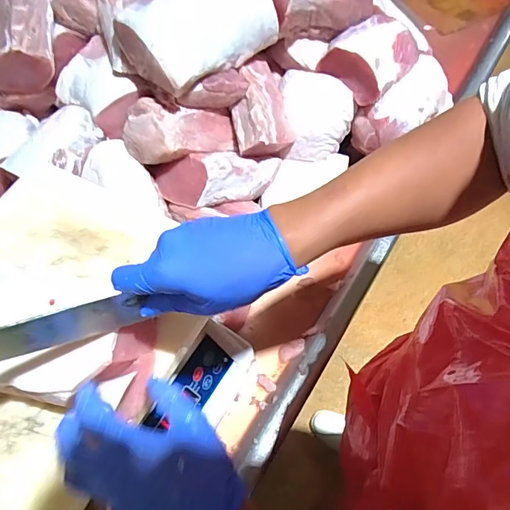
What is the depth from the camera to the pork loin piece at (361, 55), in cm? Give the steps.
Opposite edges: (401, 23), (343, 83)
True size parallel to the image plane ≈ 13.2 cm
Apparent size = √((401 − 343)² + (83 − 23)²) = 83 px
Focal length ≈ 440 px
Depth = focal length × true size ÷ apparent size = 440 × 13.2 ÷ 83 = 70.0 cm
